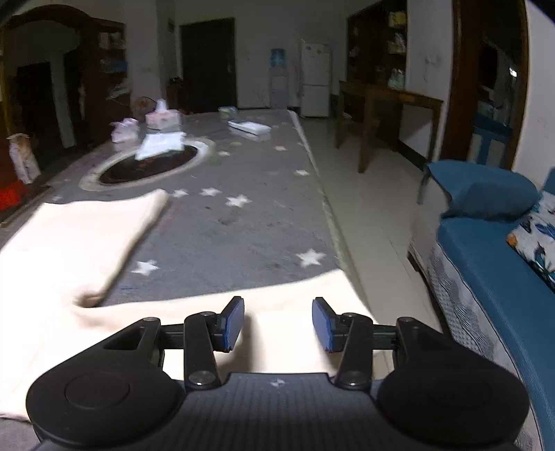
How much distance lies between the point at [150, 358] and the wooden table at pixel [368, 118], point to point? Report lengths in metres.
2.21

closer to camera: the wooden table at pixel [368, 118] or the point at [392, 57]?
wooden table at pixel [368, 118]

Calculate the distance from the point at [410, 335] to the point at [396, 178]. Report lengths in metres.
2.33

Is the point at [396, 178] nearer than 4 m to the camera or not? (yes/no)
yes

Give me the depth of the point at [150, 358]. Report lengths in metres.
0.06

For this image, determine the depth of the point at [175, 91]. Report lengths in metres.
3.60

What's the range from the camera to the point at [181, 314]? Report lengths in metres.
0.17

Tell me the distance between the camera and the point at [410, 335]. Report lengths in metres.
0.07

